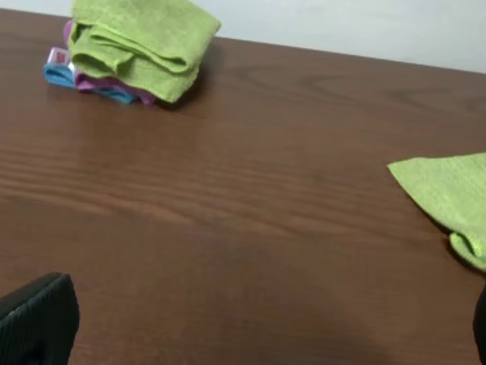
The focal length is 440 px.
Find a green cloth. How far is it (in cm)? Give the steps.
Location: (142, 30)
Endpoints: (75, 0), (199, 61)
Size in pixels = √((199 - 75)² + (61 - 0)²) = 138 px
Physical size ≈ 12.9 cm
Distance = focal length · physical size / size in pixels = 440 · 12.9 / 138 = 41.1 cm
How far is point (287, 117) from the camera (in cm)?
46.1
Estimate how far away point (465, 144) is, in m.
0.465
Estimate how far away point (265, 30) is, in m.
0.618
